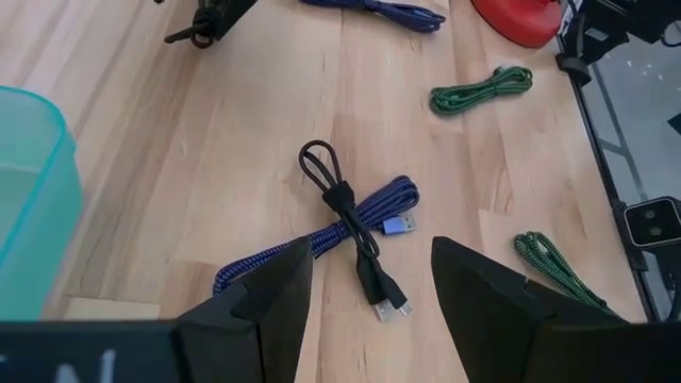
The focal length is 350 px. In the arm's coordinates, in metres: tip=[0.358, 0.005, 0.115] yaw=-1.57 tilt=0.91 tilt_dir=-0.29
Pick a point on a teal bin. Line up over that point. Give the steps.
Teal bin: at (40, 192)
Going straight down, the gripper lands at: (290, 318)
Error right in the image ≈ -0.119 m
Error up in the image ≈ 0.031 m
Image right, in the arm's axes = (cos(yaw), sin(yaw)) = (cos(-1.57), sin(-1.57)) = (0.001, -1.000)
Image up, in the arm's axes = (-sin(yaw), cos(yaw)) = (1.000, 0.001)
Move = error right * image right + error up * image up = -0.119 * (0.001, -1.000) + 0.031 * (1.000, 0.001) = (0.031, 0.119) m
New position = tip + move = (0.358, 0.005) + (0.031, 0.119) = (0.389, 0.124) m
Length of the move = sqrt(0.031^2 + 0.119^2) = 0.123 m
Lined up before the move (within 0.02 m)? 0.123 >= 0.02, so no
